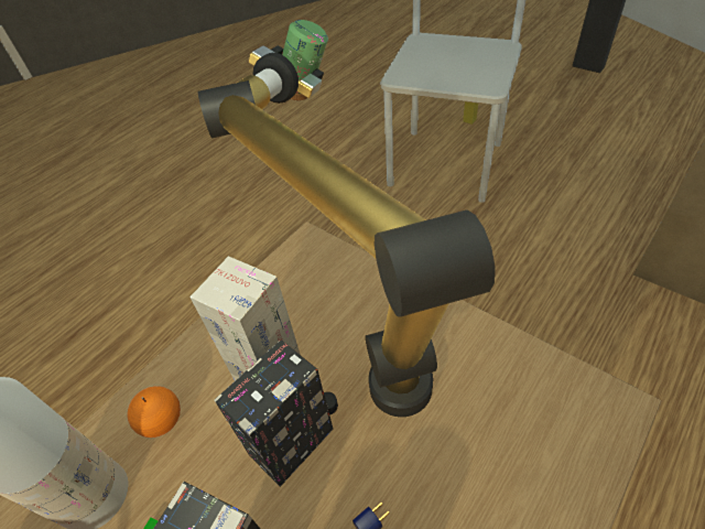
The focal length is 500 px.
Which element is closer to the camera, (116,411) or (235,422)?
(235,422)

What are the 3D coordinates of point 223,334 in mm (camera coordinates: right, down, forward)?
(-161, 87, 619)

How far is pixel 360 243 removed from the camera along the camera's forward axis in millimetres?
433

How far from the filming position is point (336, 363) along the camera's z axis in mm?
744

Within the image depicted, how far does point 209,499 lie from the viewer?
1.404ft

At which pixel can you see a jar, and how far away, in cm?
(304,49), 82.3 cm

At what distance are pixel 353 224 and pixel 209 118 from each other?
0.37 metres

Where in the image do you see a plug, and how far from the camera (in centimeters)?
(368,519), 58.1 centimeters

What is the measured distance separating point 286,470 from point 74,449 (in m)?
0.24

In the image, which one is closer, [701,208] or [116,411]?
[116,411]

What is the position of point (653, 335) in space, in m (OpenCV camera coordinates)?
(0.923, 0.218, 1.524)

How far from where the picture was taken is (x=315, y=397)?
0.58 metres

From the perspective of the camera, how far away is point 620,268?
5.589ft

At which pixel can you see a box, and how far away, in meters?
[243, 313], 0.562 meters

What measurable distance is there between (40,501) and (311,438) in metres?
0.30

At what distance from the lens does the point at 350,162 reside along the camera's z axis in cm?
221.0

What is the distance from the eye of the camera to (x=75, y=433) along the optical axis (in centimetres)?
55.5

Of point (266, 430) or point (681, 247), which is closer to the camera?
point (266, 430)

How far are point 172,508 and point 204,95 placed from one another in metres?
0.52

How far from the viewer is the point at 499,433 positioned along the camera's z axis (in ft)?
2.15
